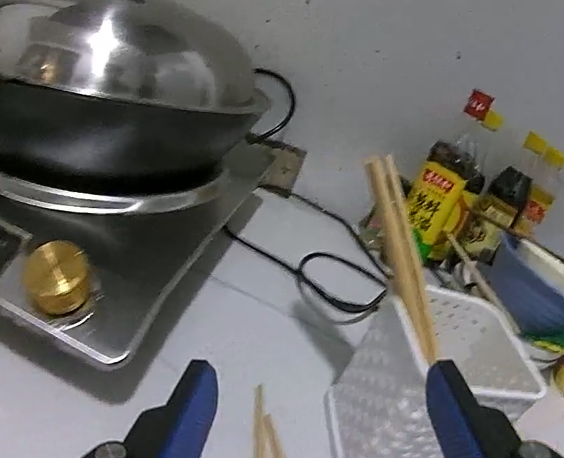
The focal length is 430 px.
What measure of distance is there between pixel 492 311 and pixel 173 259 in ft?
0.782

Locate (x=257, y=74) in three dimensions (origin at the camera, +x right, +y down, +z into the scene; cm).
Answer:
(-3.9, -23.1, 61.0)

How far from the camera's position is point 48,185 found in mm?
289

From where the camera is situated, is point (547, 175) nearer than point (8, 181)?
No

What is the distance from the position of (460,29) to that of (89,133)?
51.9cm

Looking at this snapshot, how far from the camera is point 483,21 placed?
51.9 cm

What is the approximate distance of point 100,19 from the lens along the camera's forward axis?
27.0 centimetres

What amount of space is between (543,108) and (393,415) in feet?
1.809

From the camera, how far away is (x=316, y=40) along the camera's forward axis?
1.891ft

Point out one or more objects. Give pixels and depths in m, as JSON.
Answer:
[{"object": "induction cooker", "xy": [60, 264], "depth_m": 0.220}, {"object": "white perforated basket", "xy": [381, 431], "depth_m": 0.232}]

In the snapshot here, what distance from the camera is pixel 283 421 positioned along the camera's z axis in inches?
11.48

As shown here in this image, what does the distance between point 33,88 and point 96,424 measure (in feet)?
0.708

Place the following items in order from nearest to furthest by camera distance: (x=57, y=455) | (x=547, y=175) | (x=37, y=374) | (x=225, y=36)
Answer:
(x=57, y=455)
(x=37, y=374)
(x=225, y=36)
(x=547, y=175)

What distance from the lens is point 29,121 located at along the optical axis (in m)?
0.243

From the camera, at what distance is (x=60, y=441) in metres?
0.215

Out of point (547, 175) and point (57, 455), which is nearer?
point (57, 455)

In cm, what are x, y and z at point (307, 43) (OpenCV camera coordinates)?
(3.3, -27.0, 58.0)

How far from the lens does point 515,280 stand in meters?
0.435
